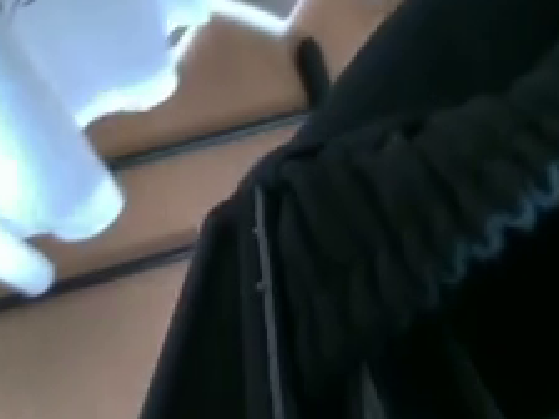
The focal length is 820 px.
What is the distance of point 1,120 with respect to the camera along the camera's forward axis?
1.927ft

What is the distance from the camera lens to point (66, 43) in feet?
2.468

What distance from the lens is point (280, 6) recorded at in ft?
4.291

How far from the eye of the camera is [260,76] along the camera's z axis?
1.327 meters

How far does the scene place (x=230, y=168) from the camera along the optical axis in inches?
50.14

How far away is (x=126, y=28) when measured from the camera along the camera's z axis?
790 millimetres

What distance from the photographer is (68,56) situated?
77.4 cm

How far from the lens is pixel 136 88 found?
0.919 m

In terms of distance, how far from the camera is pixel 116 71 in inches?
33.65
